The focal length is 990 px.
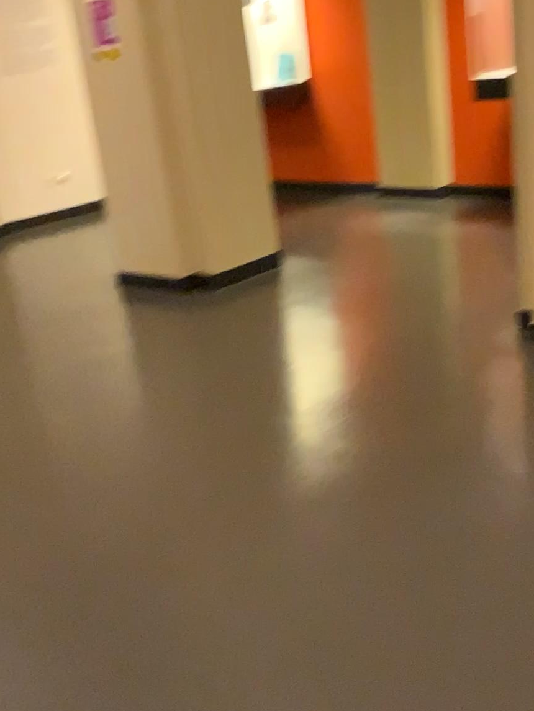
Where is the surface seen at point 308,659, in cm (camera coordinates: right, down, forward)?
(10, 70, 230)

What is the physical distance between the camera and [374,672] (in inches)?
87.4

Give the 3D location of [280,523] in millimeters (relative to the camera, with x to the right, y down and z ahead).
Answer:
(42, 494, 2922)

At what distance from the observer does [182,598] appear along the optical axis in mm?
2614

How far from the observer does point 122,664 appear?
238 cm

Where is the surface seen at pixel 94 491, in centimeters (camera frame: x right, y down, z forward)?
(-56, 44, 330)

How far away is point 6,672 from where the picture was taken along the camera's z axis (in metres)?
2.42

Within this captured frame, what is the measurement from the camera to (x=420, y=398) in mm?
3709

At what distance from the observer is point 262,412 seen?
377cm

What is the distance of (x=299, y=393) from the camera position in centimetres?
391

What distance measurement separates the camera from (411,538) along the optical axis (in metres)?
2.75

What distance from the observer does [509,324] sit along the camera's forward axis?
14.5ft
